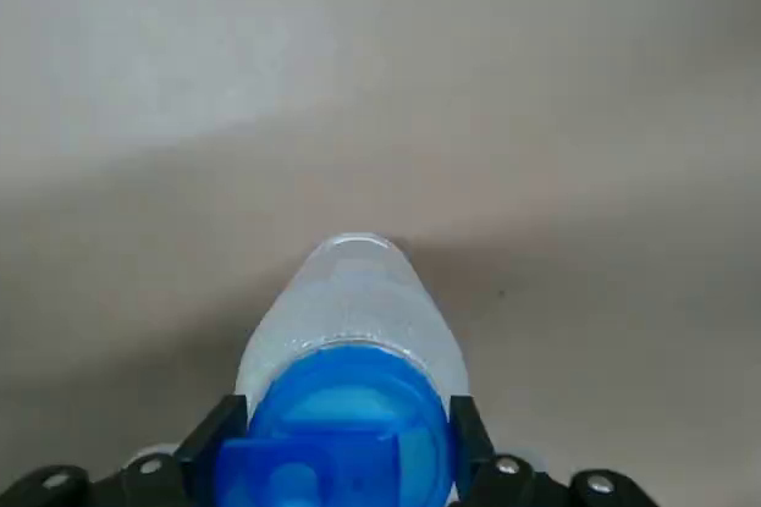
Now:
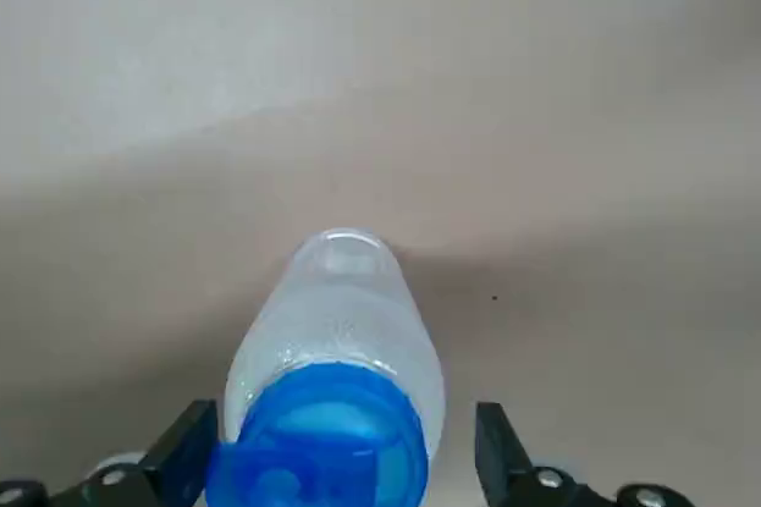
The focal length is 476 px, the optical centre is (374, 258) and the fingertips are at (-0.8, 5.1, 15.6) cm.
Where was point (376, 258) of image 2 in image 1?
[384, 253]
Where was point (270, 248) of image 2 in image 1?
[278, 247]
